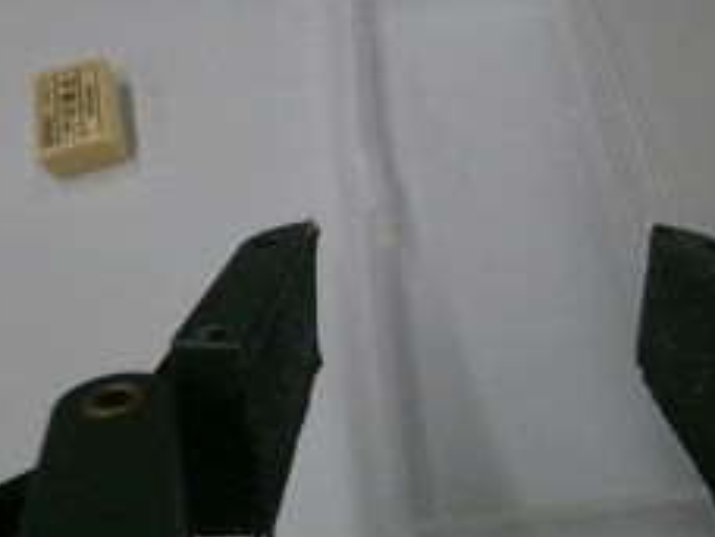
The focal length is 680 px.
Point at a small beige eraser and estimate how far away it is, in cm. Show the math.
Pixel: (79, 114)
Opposite edges: (34, 126), (121, 111)
Apparent size = √((121 − 34)² + (126 − 111)²) = 88 px
Real size ≈ 2.4 cm
Distance = focal length × real size ÷ apparent size = 680 × 2.4 ÷ 88 = 18.5 cm
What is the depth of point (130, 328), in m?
0.180
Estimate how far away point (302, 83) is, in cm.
21.6
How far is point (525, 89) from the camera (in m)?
0.209
